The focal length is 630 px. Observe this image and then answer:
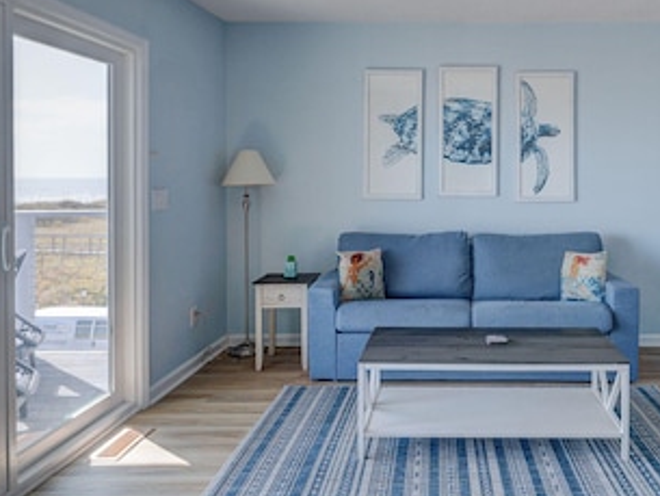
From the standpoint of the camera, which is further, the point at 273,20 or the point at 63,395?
the point at 273,20

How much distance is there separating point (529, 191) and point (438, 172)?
2.31ft

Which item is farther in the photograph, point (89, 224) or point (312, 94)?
point (312, 94)

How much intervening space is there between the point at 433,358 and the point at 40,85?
83.9 inches

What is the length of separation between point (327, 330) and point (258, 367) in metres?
0.65

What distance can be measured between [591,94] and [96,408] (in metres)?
3.76

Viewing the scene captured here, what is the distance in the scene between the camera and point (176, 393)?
4158 mm

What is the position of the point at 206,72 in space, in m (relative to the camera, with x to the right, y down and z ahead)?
(-0.83, -1.25, 4.67)

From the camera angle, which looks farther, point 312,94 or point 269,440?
point 312,94

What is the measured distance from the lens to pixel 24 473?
9.85ft

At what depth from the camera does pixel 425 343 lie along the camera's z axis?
3.19m

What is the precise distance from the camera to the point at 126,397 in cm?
386

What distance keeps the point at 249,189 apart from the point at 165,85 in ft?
3.89

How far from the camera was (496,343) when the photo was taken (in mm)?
3109

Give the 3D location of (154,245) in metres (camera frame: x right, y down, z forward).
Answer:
(-0.97, -0.03, 3.98)

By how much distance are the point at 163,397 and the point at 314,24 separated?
110 inches

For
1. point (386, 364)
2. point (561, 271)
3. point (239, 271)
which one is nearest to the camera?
point (386, 364)

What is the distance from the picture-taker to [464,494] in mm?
2615

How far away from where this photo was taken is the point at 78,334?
352cm

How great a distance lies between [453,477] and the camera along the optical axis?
9.08 ft

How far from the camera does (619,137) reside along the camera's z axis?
441 centimetres

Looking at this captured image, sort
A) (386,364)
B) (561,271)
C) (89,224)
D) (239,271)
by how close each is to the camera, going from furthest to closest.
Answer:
(239,271) → (561,271) → (89,224) → (386,364)

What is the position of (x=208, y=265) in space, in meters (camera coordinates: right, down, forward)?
(-0.81, 0.11, 4.79)
